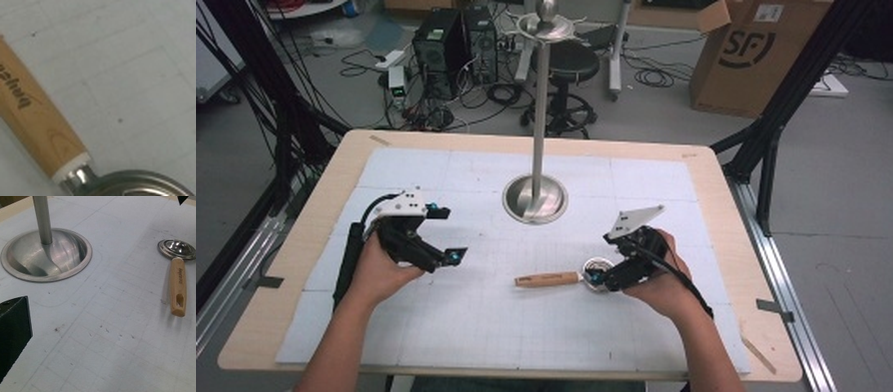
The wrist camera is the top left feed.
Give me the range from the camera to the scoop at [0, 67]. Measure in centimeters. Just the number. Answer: 17.4
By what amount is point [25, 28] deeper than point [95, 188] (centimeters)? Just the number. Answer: 5.0
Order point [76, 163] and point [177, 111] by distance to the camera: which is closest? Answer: point [76, 163]
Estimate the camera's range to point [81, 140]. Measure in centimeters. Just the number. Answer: 18.3
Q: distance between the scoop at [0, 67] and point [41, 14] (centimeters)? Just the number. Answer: 5.7
